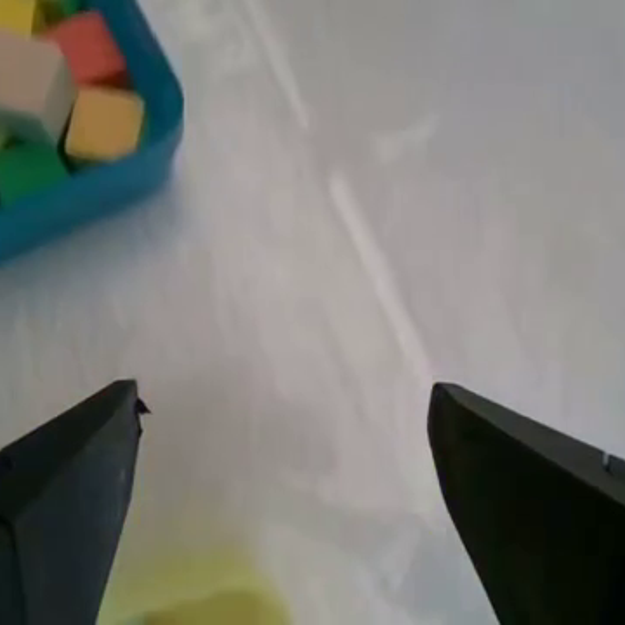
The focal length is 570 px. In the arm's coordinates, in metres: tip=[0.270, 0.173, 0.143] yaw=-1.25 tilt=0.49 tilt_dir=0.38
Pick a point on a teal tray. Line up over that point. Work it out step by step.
Teal tray: at (99, 174)
Going straight down, the gripper lands at: (269, 395)
Error right in the image ≈ -0.065 m
Error up in the image ≈ 0.082 m
Image right, in the arm's axes = (cos(yaw), sin(yaw)) = (cos(-1.25), sin(-1.25)) = (0.315, -0.949)
Image up, in the arm's axes = (-sin(yaw), cos(yaw)) = (0.949, 0.315)
Move = error right * image right + error up * image up = -0.065 * (0.315, -0.949) + 0.082 * (0.949, 0.315) = (0.057, 0.088) m
Goal = tip + move = (0.270, 0.173) + (0.057, 0.088) = (0.327, 0.261) m
Length of the move = sqrt(0.057^2 + 0.088^2) = 0.105 m
Lined up to begin with (within 0.02 m)? 0.105 >= 0.02, so no
